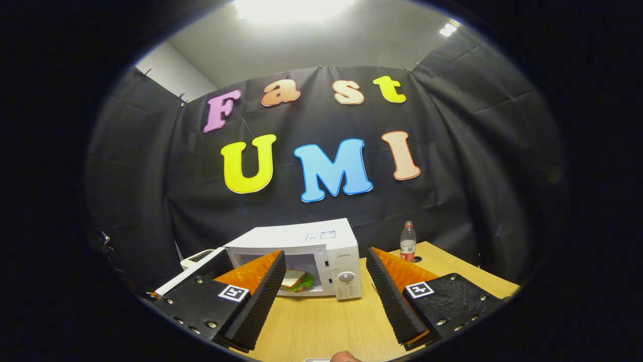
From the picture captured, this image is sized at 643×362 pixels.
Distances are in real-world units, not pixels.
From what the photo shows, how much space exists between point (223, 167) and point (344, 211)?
26.90 inches

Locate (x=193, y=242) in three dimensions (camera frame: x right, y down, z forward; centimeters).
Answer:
(-73.3, 37.3, 62.9)

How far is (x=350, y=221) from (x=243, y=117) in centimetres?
87.8

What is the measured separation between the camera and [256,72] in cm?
160.0

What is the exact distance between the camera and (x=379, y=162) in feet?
2.515

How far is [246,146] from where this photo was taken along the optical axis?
30.19 inches

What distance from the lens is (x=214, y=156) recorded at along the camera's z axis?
0.736m

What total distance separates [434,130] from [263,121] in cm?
99.6

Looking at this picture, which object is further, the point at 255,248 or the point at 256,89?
the point at 256,89

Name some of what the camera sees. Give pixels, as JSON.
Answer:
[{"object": "pale ceiling", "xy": [321, 45]}, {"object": "bright light", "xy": [291, 7]}]

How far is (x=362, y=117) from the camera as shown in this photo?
0.792 m

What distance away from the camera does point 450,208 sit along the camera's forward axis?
2.239ft

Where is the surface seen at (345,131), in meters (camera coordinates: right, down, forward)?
(0.116, -0.305, 0.784)

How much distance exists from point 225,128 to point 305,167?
55.5 centimetres

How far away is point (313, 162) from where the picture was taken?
2.521 feet

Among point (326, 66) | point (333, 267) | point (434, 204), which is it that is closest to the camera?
point (333, 267)

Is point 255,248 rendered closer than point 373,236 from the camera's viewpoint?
Yes

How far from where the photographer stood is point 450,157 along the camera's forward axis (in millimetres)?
703
